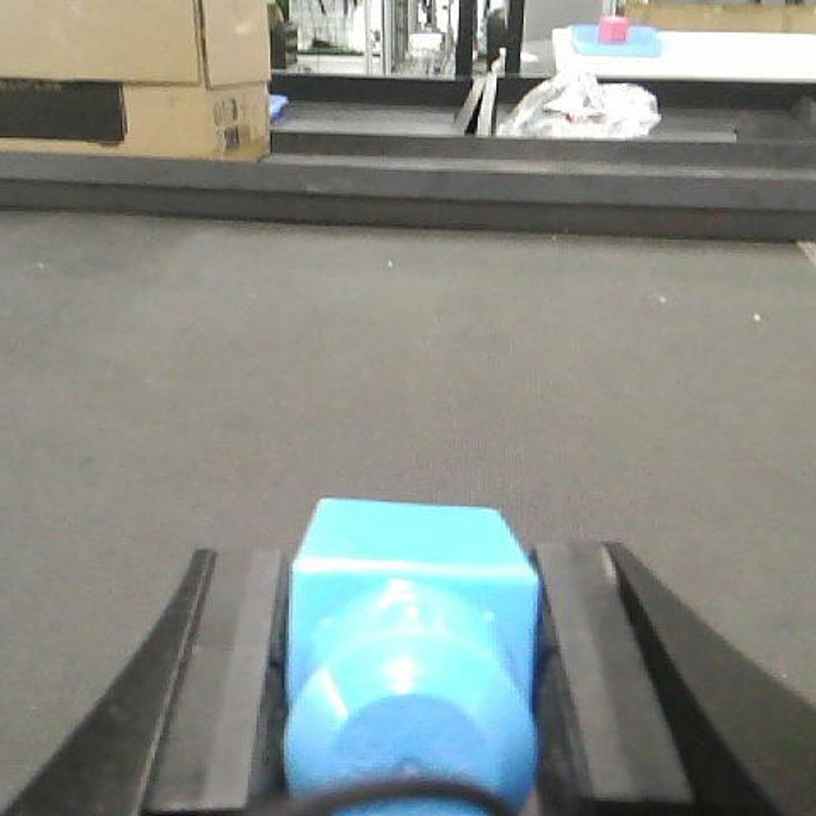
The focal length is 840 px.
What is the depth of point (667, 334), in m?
0.827
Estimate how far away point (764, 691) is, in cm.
8.2
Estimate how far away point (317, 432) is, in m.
0.683
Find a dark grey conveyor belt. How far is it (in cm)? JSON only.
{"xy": [369, 357], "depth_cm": 78.8}
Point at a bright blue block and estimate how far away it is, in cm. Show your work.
Position in the image: (408, 587)
Edge pixels: (286, 646), (536, 661)
Apparent span = √((536 - 286)² + (661 - 646)²) = 250 px
Real span ≈ 3.0 cm
Distance = focal length × real span / apparent span = 840 × 3.0 / 250 = 10.1 cm
